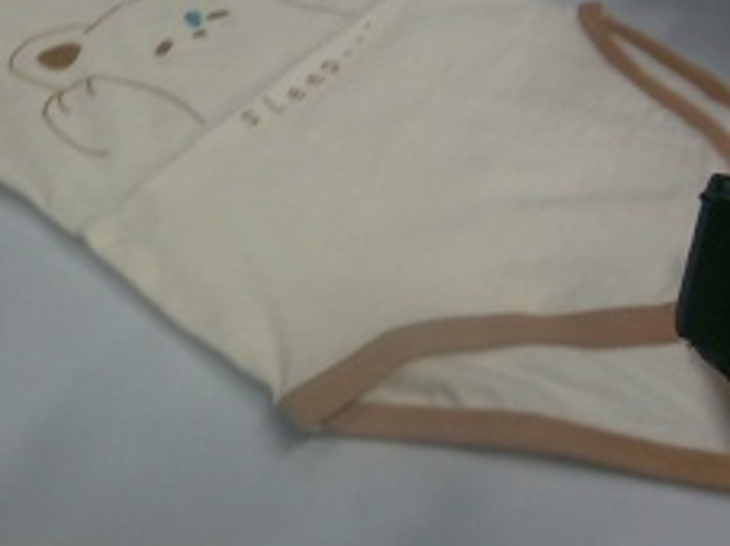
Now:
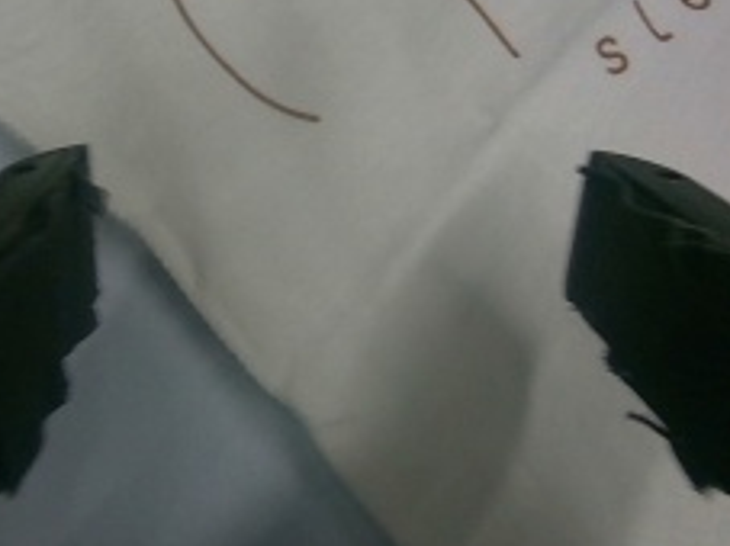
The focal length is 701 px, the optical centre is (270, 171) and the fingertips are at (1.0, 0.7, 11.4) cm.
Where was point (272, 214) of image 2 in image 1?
[83, 186]
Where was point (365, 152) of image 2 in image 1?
[127, 162]
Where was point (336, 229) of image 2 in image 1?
[110, 188]
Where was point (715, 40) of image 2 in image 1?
[302, 108]
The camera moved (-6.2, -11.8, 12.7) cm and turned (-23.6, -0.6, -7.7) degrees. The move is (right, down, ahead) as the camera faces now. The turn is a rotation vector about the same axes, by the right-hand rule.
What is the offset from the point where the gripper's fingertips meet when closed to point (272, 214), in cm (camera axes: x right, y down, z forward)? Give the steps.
Match in image 1: (83, 186)
Lens distortion: small
Corrected for the turn = (83, 186) rotated by (23.6, 0.6, 7.7) degrees = (95, -145)
Parallax in y = -145 - 214 = -359 px
Pixels from centre = -145 - 171 = -316 px
Depth = (focal length · move down - pixels from centre · move ahead) / parallax = (701 · (-11.8) - (-316) · 12.7) / (-359) = (-8271.8 - (-4013.2)) / (-359) = -4258.6 / (-359) = 11.9 cm
Right of the camera = (x - centre x) · depth / focal length = (272 - 270) · 11.9 / 701 = 0.0 cm
Down from the camera = (y - centre y) · depth / focal length = (214 - 171) · 11.9 / 701 = 0.7 cm
From the fingertips = (right, down, depth) - fingertips = (0.0, 0.7, 11.9) - (1.0, 0.7, 11.4) = (-1.0, 0.0, 0.5) cm
Between the fingers? maybe
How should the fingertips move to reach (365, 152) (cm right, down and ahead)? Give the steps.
Match in image 1: (127, 162)
Lens distortion: small
Corrected for the turn = (127, 162) rotated by (23.6, 0.6, 7.7) degrees = (144, -167)
Parallax in y = -167 - 152 = -319 px
Pixels from centre = -167 - 171 = -338 px
Depth = (focal length · move down - pixels from centre · move ahead) / parallax = (701 · (-11.8) - (-338) · 12.7) / (-319) = (-8271.8 - (-4292.6)) / (-319) = -3979.2 / (-319) = 12.5 cm
Right of the camera = (x - centre x) · depth / focal length = (365 - 270) · 12.5 / 701 = 1.7 cm
Down from the camera = (y - centre y) · depth / focal length = (152 - 171) · 12.5 / 701 = -0.3 cm
From the fingertips = (right, down, depth) - fingertips = (1.7, -0.3, 12.5) - (1.0, 0.7, 11.4) = (0.7, -1.0, 1.1) cm
Between the fingers? maybe
